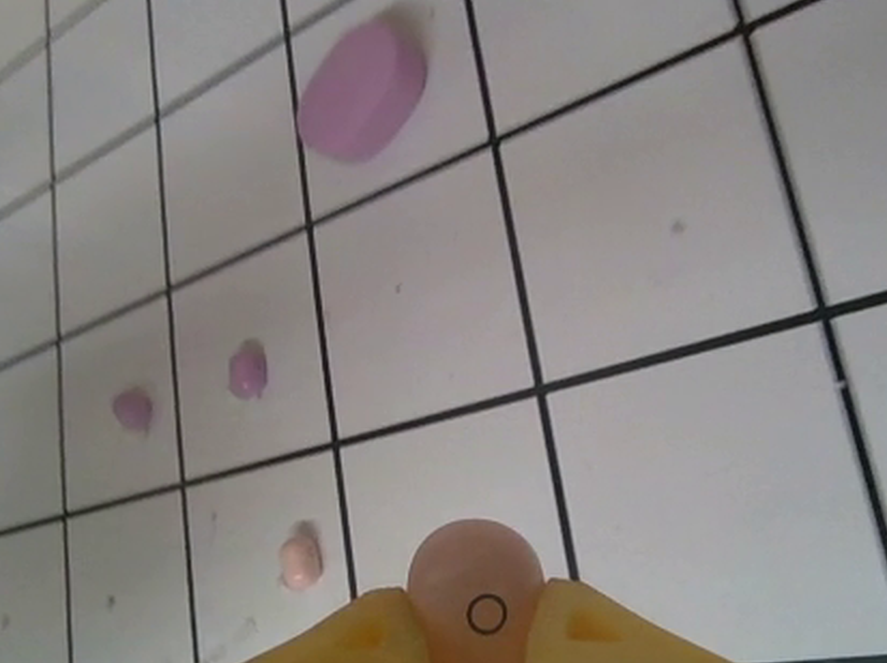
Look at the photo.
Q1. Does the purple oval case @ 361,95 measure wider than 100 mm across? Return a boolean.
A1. false

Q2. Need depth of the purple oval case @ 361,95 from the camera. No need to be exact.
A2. 0.34 m

